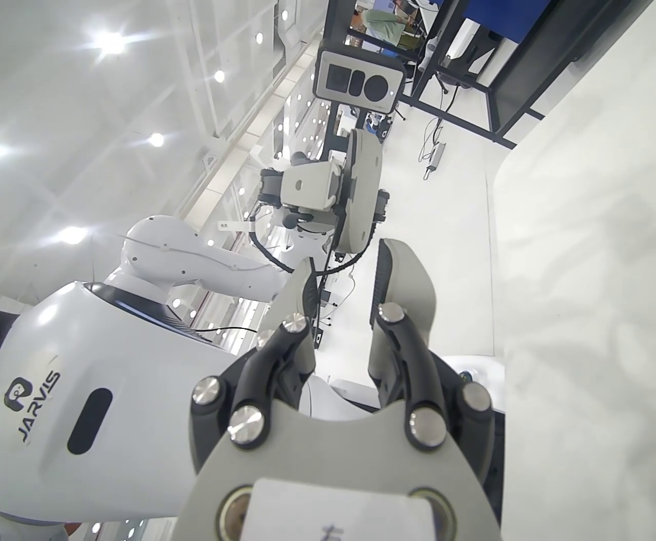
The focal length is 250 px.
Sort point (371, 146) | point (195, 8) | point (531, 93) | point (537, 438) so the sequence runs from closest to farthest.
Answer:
point (371, 146) < point (537, 438) < point (531, 93) < point (195, 8)

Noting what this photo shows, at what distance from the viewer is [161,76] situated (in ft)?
10.457

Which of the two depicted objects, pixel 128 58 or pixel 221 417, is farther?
pixel 128 58

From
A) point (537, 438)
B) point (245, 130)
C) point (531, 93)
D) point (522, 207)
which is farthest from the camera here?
point (245, 130)

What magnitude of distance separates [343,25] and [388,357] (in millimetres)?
1086

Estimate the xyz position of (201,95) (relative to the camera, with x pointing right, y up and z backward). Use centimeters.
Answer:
(-238.0, 283.9, -397.9)

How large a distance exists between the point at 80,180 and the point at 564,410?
4453mm

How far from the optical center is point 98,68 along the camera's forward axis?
2431 mm

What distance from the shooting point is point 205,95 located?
159.29 inches

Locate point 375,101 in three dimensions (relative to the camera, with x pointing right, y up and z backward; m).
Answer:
(0.028, 0.124, -0.188)

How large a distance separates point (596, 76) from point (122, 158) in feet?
15.127

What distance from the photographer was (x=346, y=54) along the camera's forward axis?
16.7 cm

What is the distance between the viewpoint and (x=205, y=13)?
3.273 metres

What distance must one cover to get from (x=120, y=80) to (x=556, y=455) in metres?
4.539

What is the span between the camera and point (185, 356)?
0.333 meters

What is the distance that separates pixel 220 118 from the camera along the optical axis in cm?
461.5

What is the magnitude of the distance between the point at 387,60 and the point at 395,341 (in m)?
0.196

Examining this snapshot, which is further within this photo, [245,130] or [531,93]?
[245,130]

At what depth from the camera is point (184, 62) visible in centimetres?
340.5

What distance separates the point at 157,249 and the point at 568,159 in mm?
575

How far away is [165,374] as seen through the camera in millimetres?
303

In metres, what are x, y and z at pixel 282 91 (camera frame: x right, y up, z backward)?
(-1.250, 3.660, -5.149)
